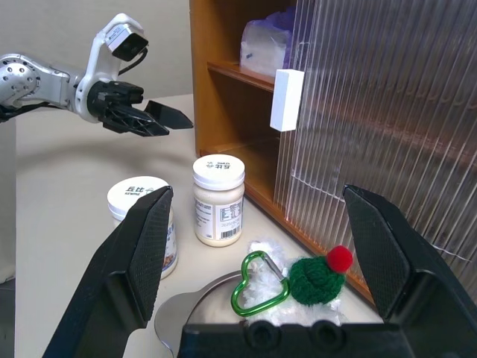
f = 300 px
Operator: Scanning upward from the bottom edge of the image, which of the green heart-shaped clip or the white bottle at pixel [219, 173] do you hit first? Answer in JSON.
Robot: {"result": "the green heart-shaped clip"}
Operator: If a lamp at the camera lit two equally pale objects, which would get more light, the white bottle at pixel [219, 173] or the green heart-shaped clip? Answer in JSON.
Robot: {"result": "the green heart-shaped clip"}
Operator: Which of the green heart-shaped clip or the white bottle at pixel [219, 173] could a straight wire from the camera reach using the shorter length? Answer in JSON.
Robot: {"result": "the green heart-shaped clip"}
